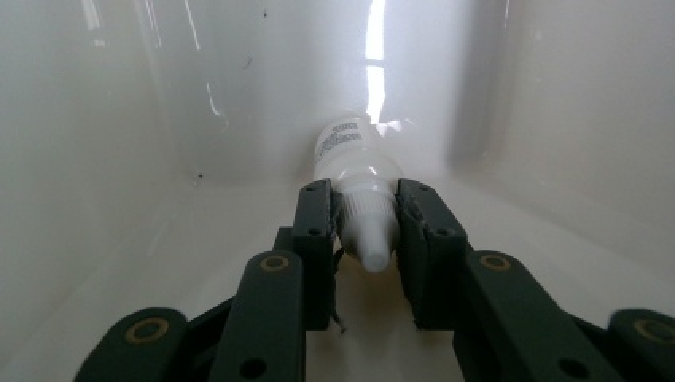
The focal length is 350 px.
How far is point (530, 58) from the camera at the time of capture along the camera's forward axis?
14.7cm

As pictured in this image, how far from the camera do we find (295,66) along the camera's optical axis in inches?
5.82

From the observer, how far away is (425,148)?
0.554 feet

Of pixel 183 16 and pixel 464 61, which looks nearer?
pixel 183 16

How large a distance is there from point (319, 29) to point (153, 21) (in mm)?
65

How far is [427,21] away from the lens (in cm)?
14.8

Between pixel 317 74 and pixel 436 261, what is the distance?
10.4 centimetres

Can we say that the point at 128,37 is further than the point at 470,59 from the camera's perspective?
No

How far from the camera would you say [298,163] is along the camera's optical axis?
0.163 metres

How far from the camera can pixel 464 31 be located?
5.96 inches

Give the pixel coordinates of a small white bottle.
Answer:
(355, 159)

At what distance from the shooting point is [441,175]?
6.83 inches

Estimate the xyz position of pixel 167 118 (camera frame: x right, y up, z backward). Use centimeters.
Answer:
(-7.3, 3.1, -14.8)

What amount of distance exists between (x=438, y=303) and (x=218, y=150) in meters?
0.117

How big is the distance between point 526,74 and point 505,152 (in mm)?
36

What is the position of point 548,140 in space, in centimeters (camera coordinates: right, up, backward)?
(8.8, 2.1, -14.3)

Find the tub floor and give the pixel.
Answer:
(516, 231)

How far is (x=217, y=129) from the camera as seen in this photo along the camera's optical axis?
0.502 ft

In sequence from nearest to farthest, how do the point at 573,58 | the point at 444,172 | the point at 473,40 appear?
the point at 573,58 < the point at 473,40 < the point at 444,172
